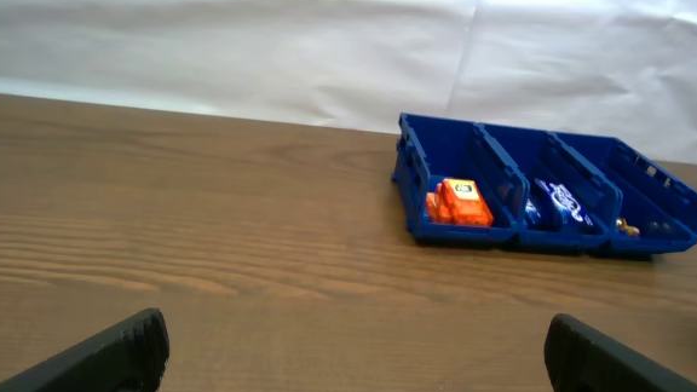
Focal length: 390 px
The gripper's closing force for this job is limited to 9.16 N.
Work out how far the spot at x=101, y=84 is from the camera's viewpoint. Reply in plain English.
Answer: 0.55 metres from the camera.
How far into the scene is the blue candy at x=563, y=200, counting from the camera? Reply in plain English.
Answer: Estimated at 0.41 metres.
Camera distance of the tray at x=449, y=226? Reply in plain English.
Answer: That's 0.37 metres.
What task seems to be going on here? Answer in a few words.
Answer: Sorting small wrapped items into bins
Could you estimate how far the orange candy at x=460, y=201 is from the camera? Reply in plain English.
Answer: Approximately 0.39 metres.
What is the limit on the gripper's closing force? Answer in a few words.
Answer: 9.16 N
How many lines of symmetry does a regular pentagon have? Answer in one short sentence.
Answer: A regular pentagon has five lines of symmetry.
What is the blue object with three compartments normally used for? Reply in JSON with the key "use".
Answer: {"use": "holding and sorting small items"}
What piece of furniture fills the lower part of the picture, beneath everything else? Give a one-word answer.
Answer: Table
